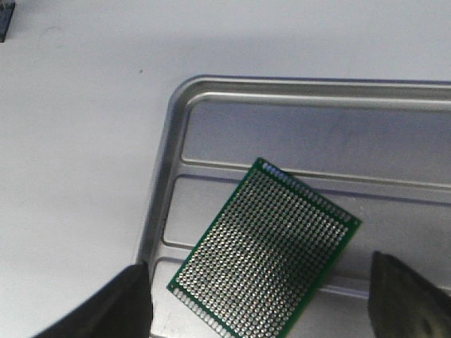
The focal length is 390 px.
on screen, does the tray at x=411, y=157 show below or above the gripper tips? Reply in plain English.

In the image, the tray at x=411, y=157 is above the gripper tips.

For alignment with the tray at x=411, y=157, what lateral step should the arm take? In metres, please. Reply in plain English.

The lateral move that lines the hand up with the tray at x=411, y=157 is 0.074 metres right.

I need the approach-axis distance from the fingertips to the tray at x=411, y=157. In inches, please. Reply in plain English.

Along the tool axis, the tray at x=411, y=157 sits beyond the tool tip by 3.2 inches.

